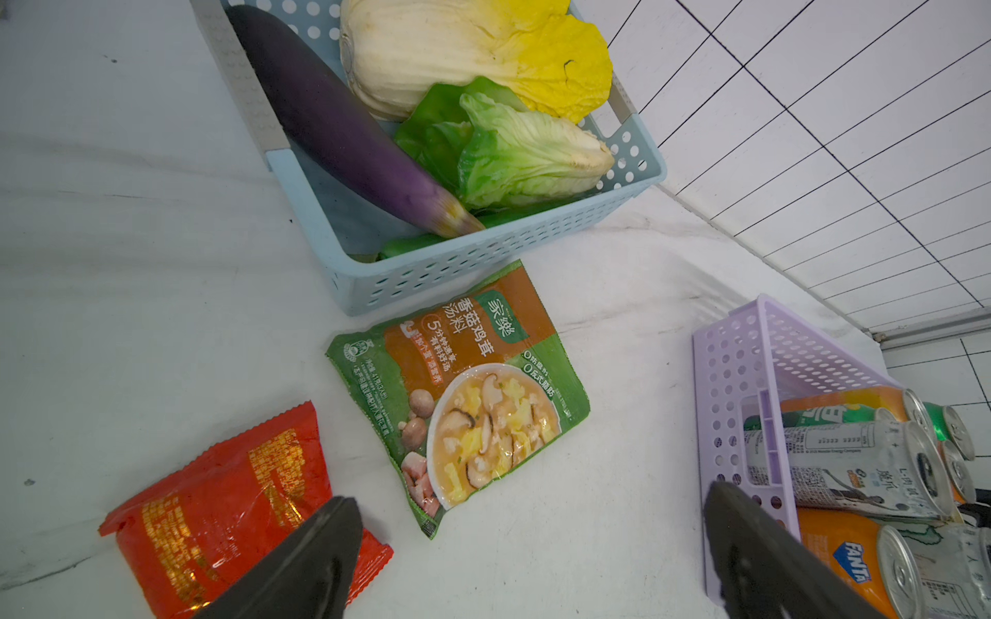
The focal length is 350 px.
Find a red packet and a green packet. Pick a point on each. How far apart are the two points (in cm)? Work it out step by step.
Red packet: at (214, 517), depth ≈ 14.6 cm
Green packet: at (462, 381), depth ≈ 23.3 cm
Gap across the image ≈ 9.9 cm
Depth gap = 23.3 - 14.6 = 8.7 cm
Distance = sqrt(gap across the image^2 + depth gap^2) = sqrt(9.9^2 + 8.7^2) = 13.2 cm
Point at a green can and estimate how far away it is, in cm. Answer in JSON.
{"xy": [844, 413], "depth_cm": 31.8}
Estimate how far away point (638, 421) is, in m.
0.310
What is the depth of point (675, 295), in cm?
39.7
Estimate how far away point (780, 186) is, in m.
0.468
